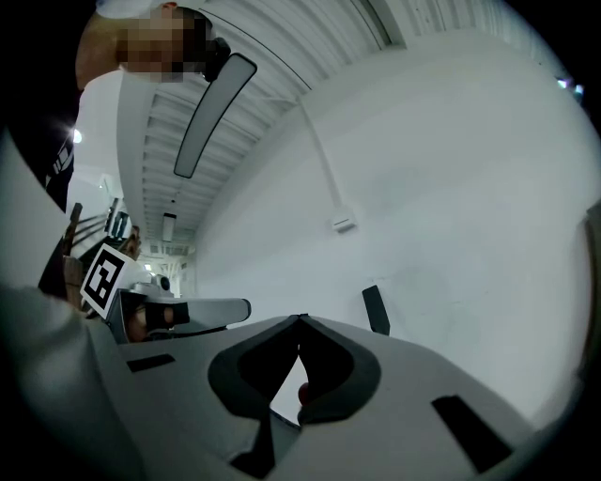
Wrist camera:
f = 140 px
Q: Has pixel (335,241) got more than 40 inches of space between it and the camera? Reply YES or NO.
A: NO.
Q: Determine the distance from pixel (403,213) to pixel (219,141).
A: 71.4 inches.
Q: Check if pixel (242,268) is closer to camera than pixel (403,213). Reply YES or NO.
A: NO.
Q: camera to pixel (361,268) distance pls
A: 20.7 inches.
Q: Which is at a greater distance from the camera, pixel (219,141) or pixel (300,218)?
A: Pixel (219,141).
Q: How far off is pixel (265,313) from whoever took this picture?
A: 33.3 inches.
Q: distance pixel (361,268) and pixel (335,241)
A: 6.2 inches.
